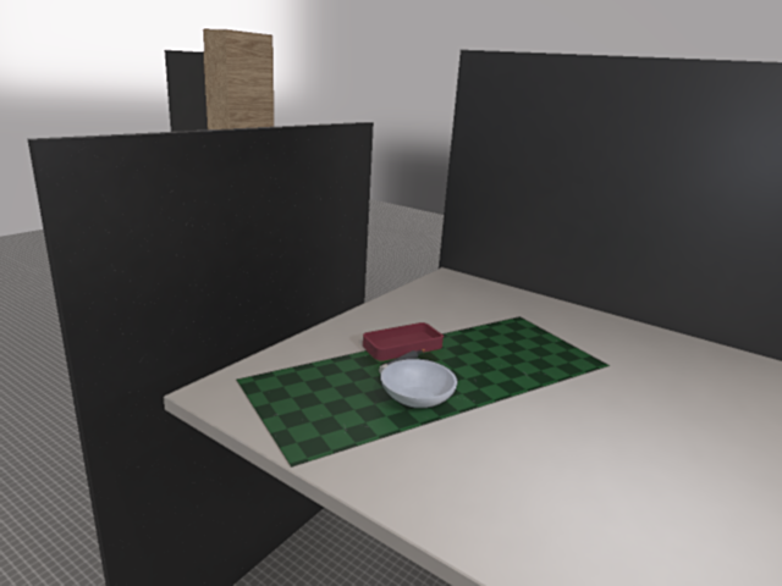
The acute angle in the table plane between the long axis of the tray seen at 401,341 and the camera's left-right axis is 29°.
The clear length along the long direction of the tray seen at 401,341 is 141 mm.
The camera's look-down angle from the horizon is 22°.
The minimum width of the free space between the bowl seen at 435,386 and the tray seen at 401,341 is 74 mm.
